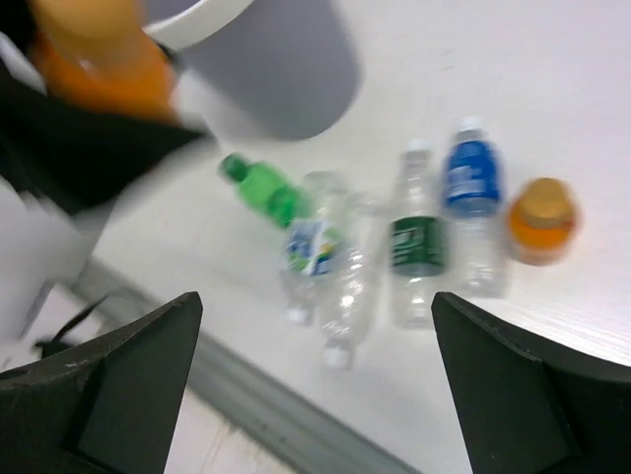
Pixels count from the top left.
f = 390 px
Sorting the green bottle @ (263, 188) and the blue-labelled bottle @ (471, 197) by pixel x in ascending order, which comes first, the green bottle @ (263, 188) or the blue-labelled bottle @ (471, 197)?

the green bottle

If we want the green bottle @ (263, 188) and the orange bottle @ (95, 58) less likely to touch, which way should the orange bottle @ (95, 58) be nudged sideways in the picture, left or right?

left

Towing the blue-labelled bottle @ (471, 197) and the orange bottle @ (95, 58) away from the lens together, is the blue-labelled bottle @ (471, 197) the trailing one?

no

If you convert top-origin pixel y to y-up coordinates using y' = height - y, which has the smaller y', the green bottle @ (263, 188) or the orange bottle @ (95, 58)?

the green bottle

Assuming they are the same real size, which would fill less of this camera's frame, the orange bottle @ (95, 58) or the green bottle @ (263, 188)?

the green bottle

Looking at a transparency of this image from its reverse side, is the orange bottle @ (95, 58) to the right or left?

right

